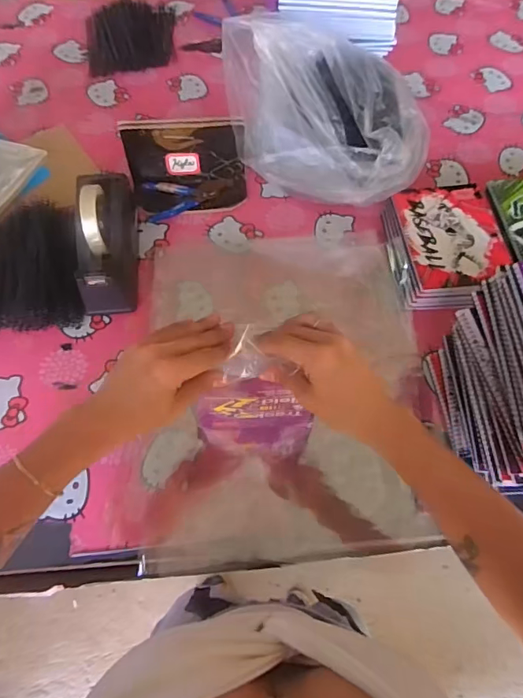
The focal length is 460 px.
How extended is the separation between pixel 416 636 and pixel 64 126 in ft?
5.09

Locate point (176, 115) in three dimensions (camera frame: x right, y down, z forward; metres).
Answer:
(-0.172, -0.470, 0.930)

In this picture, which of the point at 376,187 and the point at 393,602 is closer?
the point at 376,187

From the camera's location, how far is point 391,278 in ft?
2.42

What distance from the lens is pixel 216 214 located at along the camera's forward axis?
0.81 meters

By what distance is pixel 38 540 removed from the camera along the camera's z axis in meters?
0.56

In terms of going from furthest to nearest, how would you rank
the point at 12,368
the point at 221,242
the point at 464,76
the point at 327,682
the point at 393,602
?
the point at 393,602
the point at 464,76
the point at 221,242
the point at 12,368
the point at 327,682

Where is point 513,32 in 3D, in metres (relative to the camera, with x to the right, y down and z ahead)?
(0.587, -0.737, 1.078)

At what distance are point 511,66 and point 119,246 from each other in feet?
3.16

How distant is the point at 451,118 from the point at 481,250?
0.39 m

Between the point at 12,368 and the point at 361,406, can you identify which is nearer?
the point at 361,406

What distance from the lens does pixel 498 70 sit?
1002mm

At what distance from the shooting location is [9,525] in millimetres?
368

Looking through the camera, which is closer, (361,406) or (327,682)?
(327,682)

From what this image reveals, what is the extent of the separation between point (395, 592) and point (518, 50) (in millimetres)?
1430

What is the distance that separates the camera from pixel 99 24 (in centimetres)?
102.0

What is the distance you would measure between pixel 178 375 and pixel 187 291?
345mm

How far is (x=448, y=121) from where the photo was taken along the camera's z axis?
936mm

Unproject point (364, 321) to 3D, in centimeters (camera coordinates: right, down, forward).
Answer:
(17.8, -4.9, 80.3)

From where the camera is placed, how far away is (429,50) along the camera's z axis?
3.421ft

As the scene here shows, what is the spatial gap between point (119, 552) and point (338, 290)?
0.56 metres

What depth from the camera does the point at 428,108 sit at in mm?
961

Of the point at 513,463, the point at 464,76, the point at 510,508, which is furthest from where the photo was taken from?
the point at 464,76
